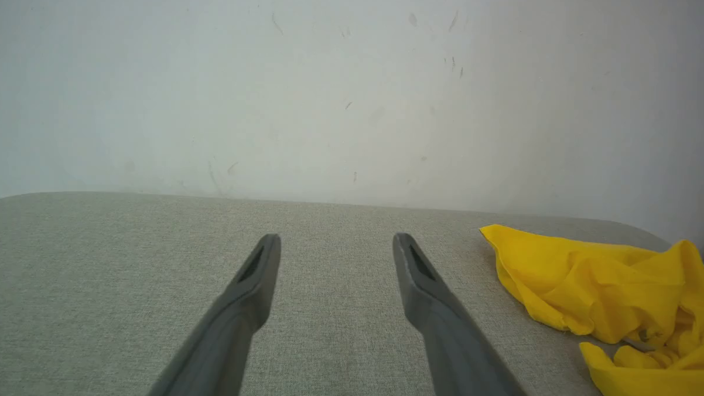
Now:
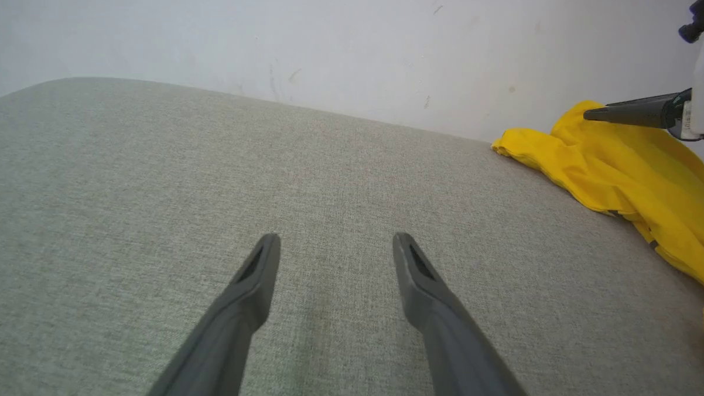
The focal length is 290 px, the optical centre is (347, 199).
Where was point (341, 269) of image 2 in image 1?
[262, 370]
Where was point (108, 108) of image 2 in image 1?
[43, 232]
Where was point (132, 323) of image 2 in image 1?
out of view
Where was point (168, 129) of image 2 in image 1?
[103, 248]
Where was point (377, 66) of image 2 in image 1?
[306, 153]
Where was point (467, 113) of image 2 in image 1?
[391, 182]
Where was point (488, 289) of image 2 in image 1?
[394, 363]
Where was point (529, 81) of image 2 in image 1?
[436, 151]
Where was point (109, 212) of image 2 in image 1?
[44, 348]
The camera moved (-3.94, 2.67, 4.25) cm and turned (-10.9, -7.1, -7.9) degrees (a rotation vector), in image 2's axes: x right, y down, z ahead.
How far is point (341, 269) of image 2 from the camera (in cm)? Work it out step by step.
In image 1: (262, 370)
Lens distortion: small
With the camera's turn undone = (262, 370) rotated by (10.9, 7.1, 7.9) degrees = (289, 290)
Shift in x = 289 - 341 = -52 px
Pixels from centre = 289 - 347 = -58 px
Depth = (focal length * move right - pixels from centre * move ahead) / shift = (290 * (-3.94) - (-58) * 4.25) / (-52) = (-1142.6 - (-246.5)) / (-52) = -896.1 / (-52) = 17.2 cm
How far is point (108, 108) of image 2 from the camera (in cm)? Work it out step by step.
In image 1: (43, 232)
Lens distortion: too large to triangulate
Depth: about 28.6 cm
